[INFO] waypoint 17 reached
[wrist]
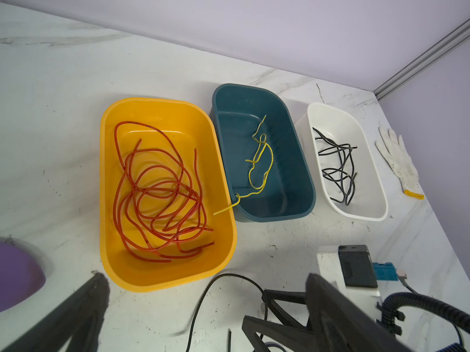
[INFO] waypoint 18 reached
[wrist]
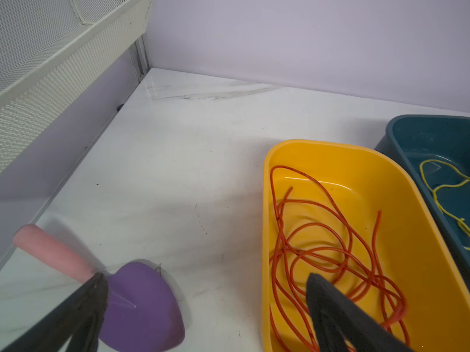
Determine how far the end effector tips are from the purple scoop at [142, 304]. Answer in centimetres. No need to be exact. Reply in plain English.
The purple scoop at [142, 304] is located 15 cm from the end effector's fingertips.
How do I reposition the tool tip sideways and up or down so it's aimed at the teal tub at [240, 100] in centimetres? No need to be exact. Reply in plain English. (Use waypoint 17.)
To point right at the teal tub at [240, 100], I need to shift 7 cm right and 3 cm up.
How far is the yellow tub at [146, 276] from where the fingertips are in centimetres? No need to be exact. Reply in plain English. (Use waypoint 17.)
The straight-line distance between the gripper tips and the yellow tub at [146, 276] is 18 cm.
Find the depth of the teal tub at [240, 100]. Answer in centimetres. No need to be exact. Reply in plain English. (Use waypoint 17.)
The range from the camera to the teal tub at [240, 100] is 42 cm.
